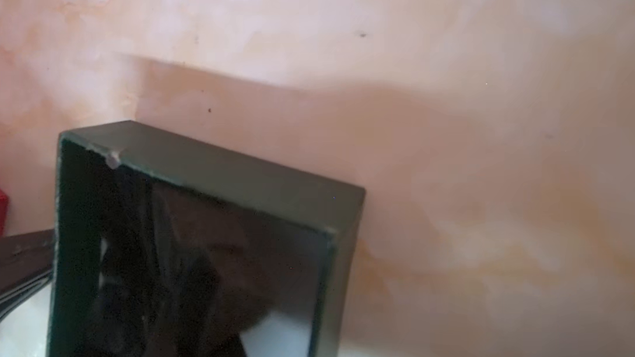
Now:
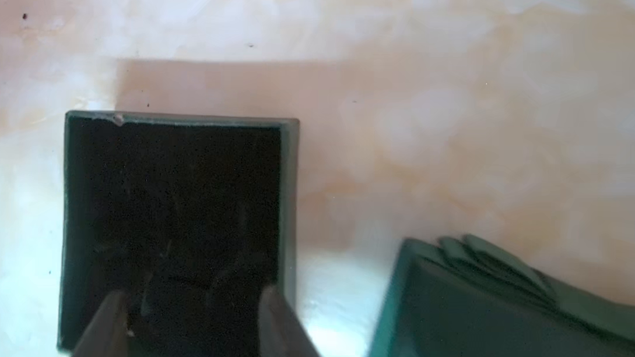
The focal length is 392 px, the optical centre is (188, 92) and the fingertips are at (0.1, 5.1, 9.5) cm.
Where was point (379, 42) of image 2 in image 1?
[612, 35]
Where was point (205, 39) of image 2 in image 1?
[291, 24]
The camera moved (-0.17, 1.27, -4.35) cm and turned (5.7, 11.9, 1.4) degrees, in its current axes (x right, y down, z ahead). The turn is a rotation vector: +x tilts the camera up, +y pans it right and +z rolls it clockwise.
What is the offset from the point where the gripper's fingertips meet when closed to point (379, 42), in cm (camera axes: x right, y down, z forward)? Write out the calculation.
Match in image 1: (612, 35)
Lens distortion: small
Without the rotation = (612, 35) rotated by (-5.7, -11.9, -1.4) degrees = (463, 73)
Parallax in x = 463 − 379 = 84 px
Pixels from centre = 463 − 188 = 275 px
Depth = (focal length × move right − pixels from centre × move ahead) / parallax = (392 × (-0.17) − 275 × (-4.35)) / 84 = (-66.64 − (-1196.25)) / 84 = 1129.61 / 84 = 13.4 cm
Right of the camera = (x − centre x) × depth / focal length = (379 − 188) × 13.4 / 392 = 6.5 cm
Down from the camera = (y − centre y) × depth / focal length = (42 − 92) × 13.4 / 392 = -1.7 cm
Offset = (right, down, depth) − fingertips = (6.5, -1.7, 13.4) − (0.1, 5.1, 9.5) = (6.4, -6.8, 3.9) cm
Between the fingers? no
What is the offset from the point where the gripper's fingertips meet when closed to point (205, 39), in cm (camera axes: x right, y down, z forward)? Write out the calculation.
Match in image 1: (291, 24)
Lens distortion: small
Without the rotation = (291, 24) rotated by (-5.7, -11.9, -1.4) degrees = (205, 64)
Parallax in y = 64 − 39 = 25 px
Pixels from centre = 64 − 92 = -28 px
Depth = (focal length × move down − pixels from centre × move ahead) / parallax = (392 × 1.27 − (-28) × (-4.35)) / 25 = (497.84 − 121.8) / 25 = 376.04 / 25 = 15.0 cm
Right of the camera = (x − centre x) × depth / focal length = (205 − 188) × 15.0 / 392 = 0.7 cm
Down from the camera = (y − centre y) × depth / focal length = (39 − 92) × 15.0 / 392 = -2.0 cm
Offset = (right, down, depth) − fingertips = (0.7, -2.0, 15.0) − (0.1, 5.1, 9.5) = (0.6, -7.1, 5.5) cm
Between the fingers? no
